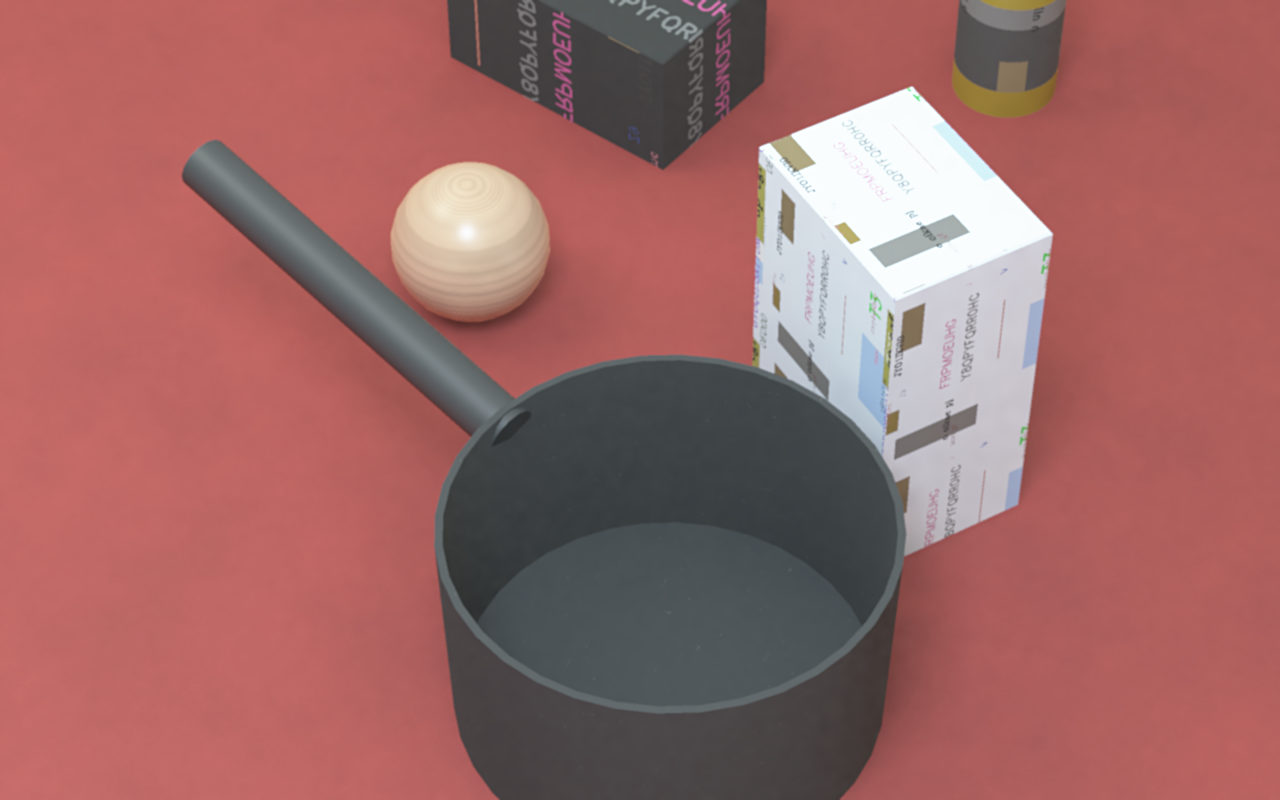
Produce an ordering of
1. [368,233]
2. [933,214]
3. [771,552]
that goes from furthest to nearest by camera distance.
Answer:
[368,233] > [771,552] > [933,214]

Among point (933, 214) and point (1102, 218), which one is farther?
point (1102, 218)

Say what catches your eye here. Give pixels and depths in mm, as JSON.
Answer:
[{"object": "box", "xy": [905, 301], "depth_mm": 1129}, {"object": "ball", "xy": [470, 242], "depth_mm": 1283}]

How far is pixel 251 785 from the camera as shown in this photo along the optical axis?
1.17 meters

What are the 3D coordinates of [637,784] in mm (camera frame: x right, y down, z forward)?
(-1, 135, 1104)

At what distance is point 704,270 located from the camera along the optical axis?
4.435ft

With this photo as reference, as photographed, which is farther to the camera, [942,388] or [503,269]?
[503,269]

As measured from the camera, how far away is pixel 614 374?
118.6 cm

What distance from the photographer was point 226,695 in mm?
1196

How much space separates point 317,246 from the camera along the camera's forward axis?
1201mm

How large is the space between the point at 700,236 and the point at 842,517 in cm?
21.3

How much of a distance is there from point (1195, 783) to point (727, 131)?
0.40 metres

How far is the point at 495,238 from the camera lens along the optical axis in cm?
128.5

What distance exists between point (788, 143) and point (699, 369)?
0.09m

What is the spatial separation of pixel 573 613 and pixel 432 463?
0.10 meters

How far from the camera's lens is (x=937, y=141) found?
118.2 centimetres

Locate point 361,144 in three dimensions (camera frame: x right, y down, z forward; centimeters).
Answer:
(-12.5, -11.5, 140.7)

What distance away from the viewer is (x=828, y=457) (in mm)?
1183
